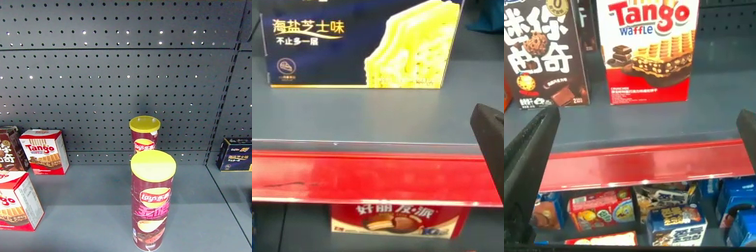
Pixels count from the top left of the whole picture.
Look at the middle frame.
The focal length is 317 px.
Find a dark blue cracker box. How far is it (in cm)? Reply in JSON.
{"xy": [361, 24], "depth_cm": 26.6}
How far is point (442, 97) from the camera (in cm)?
28.9
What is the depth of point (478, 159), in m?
0.240
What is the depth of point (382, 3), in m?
0.256
